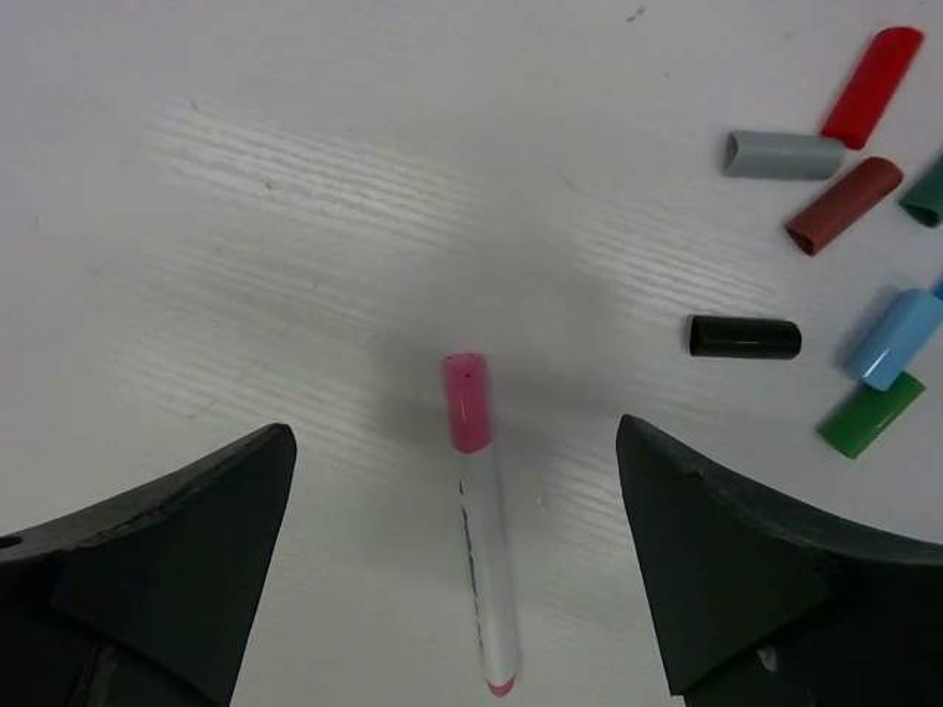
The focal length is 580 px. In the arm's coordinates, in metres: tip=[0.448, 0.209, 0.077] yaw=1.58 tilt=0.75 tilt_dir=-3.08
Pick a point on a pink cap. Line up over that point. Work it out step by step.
Pink cap: at (463, 368)
Spot straight below the gripper: (464, 403)
Error right in the image ≈ 0.000 m
Error up in the image ≈ 0.011 m
Image right, in the arm's axes = (cos(yaw), sin(yaw)) = (cos(1.58), sin(1.58)) = (-0.009, 1.000)
Image up, in the arm's axes = (-sin(yaw), cos(yaw)) = (-1.000, -0.009)
Move = error right × image right + error up × image up = 0.000 × (-0.009, 1.000) + 0.011 × (-1.000, -0.009) = (-0.011, 0.000) m
New position = tip + move = (0.448, 0.209) + (-0.011, 0.000) = (0.437, 0.209) m
Length of the move = √((-0.011)² + 0.000²) = 0.011 m
Lined up before moving (within 0.02 m)? 0.011 < 0.02, so yes
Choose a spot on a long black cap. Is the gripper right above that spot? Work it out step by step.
Long black cap: at (718, 338)
Spot straight below the gripper: (464, 403)
Error right in the image ≈ 0.077 m
Error up in the image ≈ 0.019 m
Image right, in the arm's axes = (cos(yaw), sin(yaw)) = (cos(1.58), sin(1.58)) = (-0.009, 1.000)
Image up, in the arm's axes = (-sin(yaw), cos(yaw)) = (-1.000, -0.009)
Move = error right × image right + error up × image up = 0.077 × (-0.009, 1.000) + 0.019 × (-1.000, -0.009) = (-0.020, 0.077) m
New position = tip + move = (0.448, 0.209) + (-0.020, 0.077) = (0.428, 0.286) m
Length of the move = √((-0.020)² + 0.077²) = 0.080 m
Lined up (within 0.02 m)? 0.080 ≥ 0.02, so no
